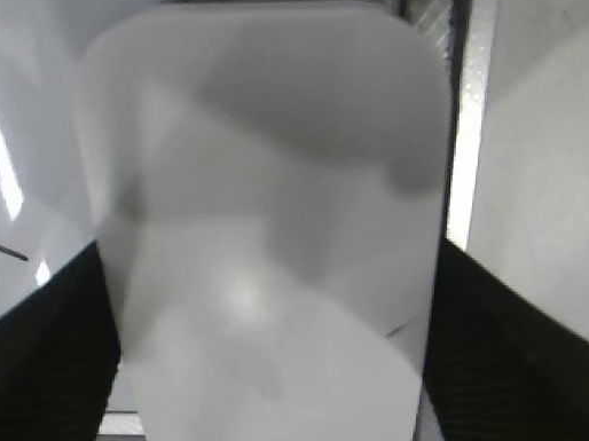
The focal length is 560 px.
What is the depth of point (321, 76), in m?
0.087
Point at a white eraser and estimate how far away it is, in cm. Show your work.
Location: (271, 164)
Edges: (100, 225), (439, 225)
Size in the image = 439 - 100 = 339 px
True size: about 5.9 cm
Distance from the camera = focal length * true size / size in the image = 560 * 5.9 / 339 = 9.7 cm
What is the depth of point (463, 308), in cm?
9.2
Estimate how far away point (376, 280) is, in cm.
10.0
